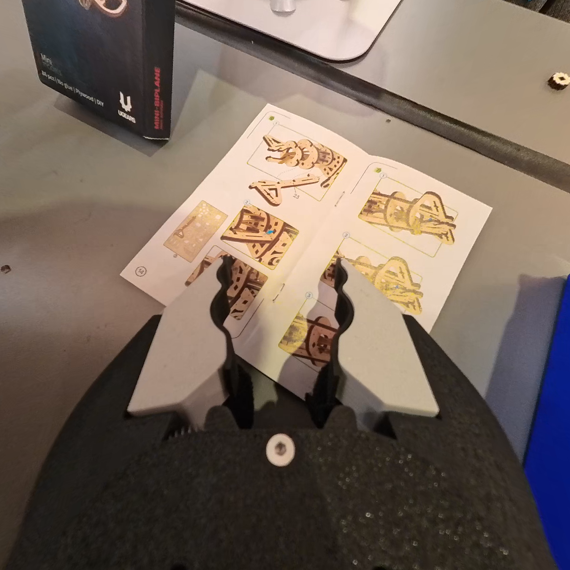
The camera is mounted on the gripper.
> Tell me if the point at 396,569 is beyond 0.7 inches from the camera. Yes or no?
Yes
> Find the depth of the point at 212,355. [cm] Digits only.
7.5
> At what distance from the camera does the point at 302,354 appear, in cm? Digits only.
13.7
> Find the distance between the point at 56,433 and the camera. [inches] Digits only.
5.0
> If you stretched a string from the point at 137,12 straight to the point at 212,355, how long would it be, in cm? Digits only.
18.0
